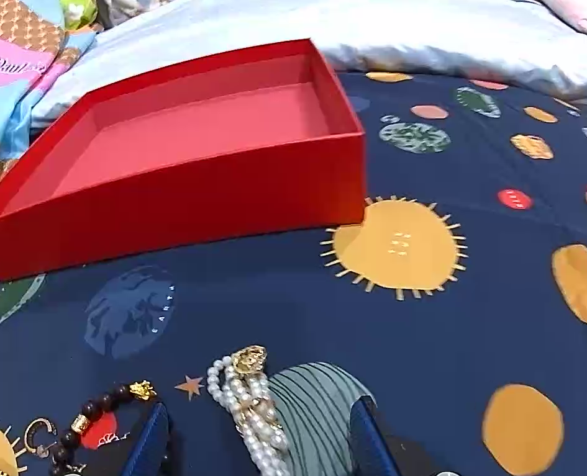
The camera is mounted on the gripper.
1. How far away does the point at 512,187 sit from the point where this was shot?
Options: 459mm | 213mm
213mm
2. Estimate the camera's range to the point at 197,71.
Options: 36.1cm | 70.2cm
36.1cm
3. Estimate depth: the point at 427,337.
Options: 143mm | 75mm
143mm
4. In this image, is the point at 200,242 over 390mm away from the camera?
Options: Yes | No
No
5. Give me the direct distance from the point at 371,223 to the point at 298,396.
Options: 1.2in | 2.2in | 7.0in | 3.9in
3.9in
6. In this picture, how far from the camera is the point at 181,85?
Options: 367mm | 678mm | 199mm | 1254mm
367mm
